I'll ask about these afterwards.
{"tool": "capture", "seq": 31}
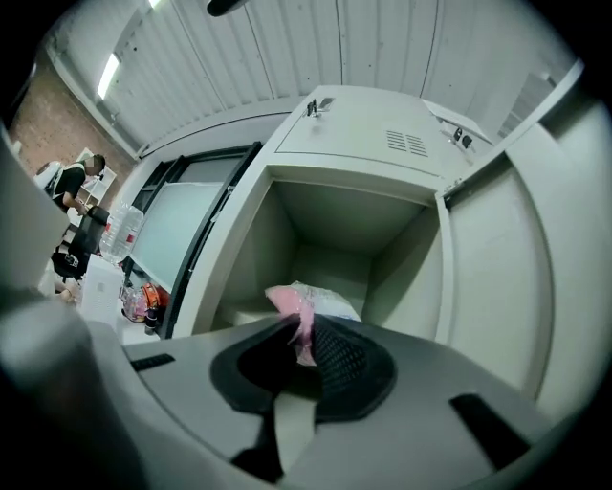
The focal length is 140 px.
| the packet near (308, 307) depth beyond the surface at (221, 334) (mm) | 49 |
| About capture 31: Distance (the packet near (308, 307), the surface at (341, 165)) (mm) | 175 |
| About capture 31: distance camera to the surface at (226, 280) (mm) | 163 |
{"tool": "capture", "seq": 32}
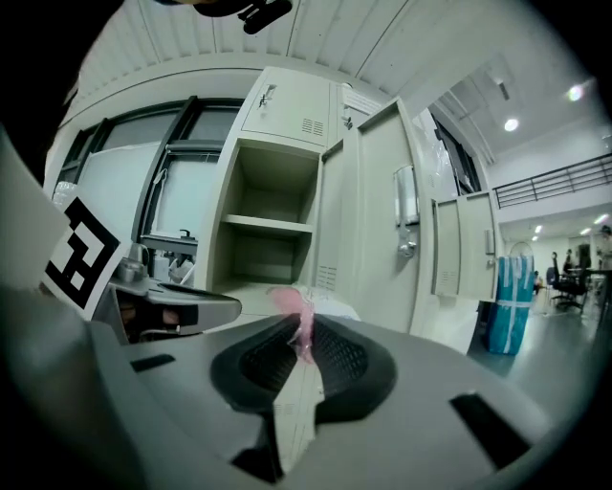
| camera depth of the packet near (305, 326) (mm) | 105 |
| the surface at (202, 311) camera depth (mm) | 103 |
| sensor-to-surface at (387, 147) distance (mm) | 212 |
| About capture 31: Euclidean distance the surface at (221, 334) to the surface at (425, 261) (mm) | 251 |
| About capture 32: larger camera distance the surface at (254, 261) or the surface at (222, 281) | surface at (254, 261) |
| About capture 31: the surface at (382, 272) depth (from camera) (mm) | 375 |
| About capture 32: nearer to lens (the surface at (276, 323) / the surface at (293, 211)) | surface at (276, 323) |
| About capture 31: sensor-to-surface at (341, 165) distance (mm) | 176 |
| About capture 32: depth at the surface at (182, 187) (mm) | 914 |
